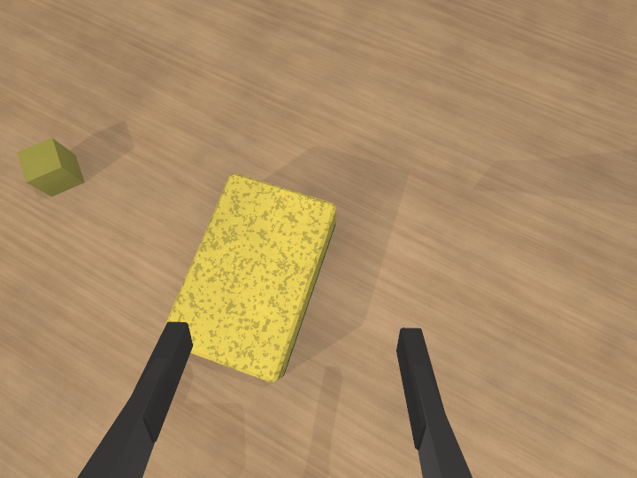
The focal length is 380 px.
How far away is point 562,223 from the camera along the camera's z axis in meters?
0.268

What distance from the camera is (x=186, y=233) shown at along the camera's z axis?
0.903 feet

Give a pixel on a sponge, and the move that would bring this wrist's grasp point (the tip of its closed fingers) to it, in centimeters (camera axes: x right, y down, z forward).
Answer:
(255,276), offset (-2.8, -1.6, 7.7)

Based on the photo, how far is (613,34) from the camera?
0.309m

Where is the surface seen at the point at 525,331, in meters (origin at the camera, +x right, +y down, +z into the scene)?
(0.135, 0.060, 0.249)

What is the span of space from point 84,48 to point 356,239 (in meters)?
0.282

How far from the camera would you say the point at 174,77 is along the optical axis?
1.024 ft

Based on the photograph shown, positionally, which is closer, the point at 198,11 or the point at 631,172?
the point at 631,172

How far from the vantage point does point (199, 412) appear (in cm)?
24.2

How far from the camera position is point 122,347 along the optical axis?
255 mm

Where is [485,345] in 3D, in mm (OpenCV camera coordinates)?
(108, 69, 247)

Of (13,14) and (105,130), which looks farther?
(13,14)

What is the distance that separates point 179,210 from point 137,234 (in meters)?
0.034

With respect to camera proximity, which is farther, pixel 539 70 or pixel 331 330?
pixel 539 70

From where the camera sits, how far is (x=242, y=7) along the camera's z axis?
329 mm

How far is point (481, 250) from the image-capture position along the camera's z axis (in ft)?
0.867

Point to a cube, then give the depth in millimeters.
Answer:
(50, 167), 264 millimeters

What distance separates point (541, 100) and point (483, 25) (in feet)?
0.266

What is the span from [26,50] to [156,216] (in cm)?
19.9
